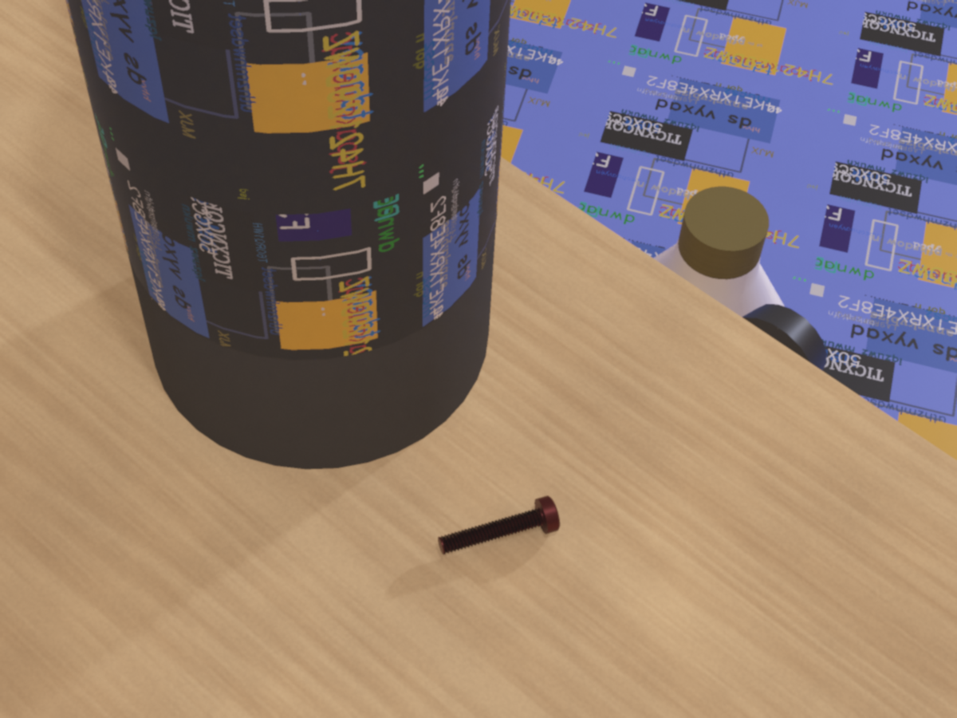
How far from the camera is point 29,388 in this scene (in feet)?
1.082

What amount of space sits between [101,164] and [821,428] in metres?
0.183

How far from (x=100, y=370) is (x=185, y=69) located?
12.0cm

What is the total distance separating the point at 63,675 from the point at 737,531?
0.454ft

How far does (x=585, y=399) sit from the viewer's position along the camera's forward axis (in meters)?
0.333

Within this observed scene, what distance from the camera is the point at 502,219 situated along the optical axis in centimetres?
36.3

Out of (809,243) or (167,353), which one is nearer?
(167,353)

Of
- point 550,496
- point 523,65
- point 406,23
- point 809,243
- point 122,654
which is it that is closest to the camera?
point 406,23

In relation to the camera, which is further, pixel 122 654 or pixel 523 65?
pixel 523 65

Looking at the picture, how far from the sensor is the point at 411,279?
27.8 cm

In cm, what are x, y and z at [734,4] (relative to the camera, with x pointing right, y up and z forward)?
(18.0, 25.0, 106.3)

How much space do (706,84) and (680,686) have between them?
770mm

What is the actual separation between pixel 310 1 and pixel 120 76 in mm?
41

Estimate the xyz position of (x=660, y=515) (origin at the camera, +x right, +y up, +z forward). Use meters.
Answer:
(0.038, -0.033, 0.316)

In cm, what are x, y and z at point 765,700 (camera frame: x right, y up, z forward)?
(5.6, -6.6, 29.3)

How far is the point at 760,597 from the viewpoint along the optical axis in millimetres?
306

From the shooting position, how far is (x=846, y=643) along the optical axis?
0.987 feet

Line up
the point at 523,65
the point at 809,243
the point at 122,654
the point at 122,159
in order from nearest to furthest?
the point at 122,159, the point at 122,654, the point at 809,243, the point at 523,65

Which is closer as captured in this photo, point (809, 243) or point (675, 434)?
point (675, 434)

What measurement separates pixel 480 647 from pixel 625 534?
0.040 meters

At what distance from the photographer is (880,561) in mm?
312

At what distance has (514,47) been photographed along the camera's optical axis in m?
1.030

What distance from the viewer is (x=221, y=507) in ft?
1.030
